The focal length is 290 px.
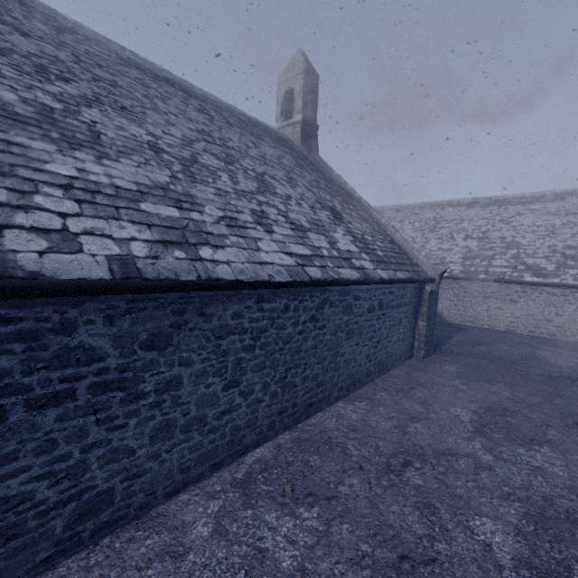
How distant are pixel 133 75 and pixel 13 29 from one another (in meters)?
2.36

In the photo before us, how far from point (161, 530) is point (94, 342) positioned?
232 centimetres

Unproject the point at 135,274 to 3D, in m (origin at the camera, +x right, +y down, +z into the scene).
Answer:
(-1.62, -0.16, 3.04)

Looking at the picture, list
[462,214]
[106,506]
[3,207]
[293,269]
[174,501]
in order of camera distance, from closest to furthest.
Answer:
1. [3,207]
2. [106,506]
3. [174,501]
4. [293,269]
5. [462,214]

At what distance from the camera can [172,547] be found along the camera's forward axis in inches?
123

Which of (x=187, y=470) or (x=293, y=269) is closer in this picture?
(x=187, y=470)

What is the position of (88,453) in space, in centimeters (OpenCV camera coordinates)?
(-209, 172, 301)

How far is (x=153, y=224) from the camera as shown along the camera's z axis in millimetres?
3797

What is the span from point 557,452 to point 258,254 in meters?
6.46

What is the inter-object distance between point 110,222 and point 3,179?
3.24ft

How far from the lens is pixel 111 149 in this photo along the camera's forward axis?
440 cm

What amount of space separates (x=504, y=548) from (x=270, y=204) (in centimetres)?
656

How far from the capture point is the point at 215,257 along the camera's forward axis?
13.3ft

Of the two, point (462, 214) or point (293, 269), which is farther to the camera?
point (462, 214)

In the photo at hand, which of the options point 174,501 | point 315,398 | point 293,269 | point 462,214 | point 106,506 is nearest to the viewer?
point 106,506

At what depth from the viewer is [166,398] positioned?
141 inches

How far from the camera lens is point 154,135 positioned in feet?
18.2

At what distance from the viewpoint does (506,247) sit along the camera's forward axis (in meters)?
18.0

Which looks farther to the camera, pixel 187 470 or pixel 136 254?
pixel 187 470

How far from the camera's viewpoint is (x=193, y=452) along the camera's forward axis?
396 centimetres

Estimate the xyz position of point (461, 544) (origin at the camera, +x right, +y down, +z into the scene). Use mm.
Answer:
(2002, 2969, 3363)

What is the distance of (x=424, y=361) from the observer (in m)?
10.0

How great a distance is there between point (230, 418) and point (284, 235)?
3489mm
